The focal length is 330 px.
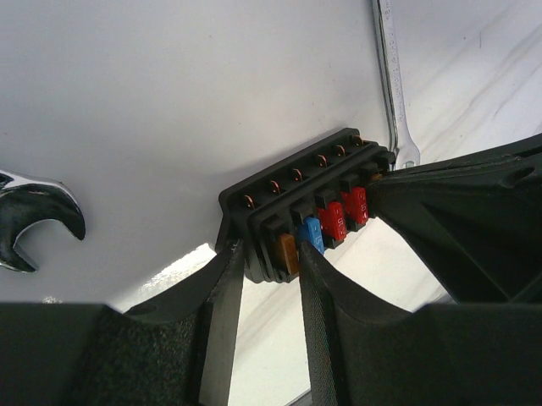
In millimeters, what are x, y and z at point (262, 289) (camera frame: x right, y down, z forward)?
(-5, 48, 187)

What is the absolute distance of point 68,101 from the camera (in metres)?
0.112

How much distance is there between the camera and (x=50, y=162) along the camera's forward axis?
0.113 meters

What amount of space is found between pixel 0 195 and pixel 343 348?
111 millimetres

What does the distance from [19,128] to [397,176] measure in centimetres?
14.9

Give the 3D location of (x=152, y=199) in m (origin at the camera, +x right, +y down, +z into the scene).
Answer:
(-0.049, -0.002, 0.138)

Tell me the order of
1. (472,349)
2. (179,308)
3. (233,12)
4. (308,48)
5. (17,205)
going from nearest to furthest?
1. (472,349)
2. (179,308)
3. (17,205)
4. (233,12)
5. (308,48)

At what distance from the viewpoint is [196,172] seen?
14.7 centimetres

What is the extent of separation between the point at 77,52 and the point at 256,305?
0.144 meters

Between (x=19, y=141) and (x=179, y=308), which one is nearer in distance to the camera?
(x=179, y=308)

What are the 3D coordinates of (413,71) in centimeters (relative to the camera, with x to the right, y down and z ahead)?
(9.8, -9.2, 22.7)

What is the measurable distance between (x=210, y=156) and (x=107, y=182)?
0.044 metres

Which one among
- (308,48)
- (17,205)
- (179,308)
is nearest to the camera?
(179,308)

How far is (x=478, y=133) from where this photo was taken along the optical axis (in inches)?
12.13

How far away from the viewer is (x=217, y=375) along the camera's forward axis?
3.65 inches

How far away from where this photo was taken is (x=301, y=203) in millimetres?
154

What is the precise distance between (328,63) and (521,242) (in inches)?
4.87

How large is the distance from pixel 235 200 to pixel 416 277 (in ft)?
0.714

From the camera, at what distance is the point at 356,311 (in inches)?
2.86

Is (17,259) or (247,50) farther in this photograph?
(247,50)

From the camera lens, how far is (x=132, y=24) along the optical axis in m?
0.119

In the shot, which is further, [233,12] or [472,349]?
[233,12]

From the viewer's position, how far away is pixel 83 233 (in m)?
0.121
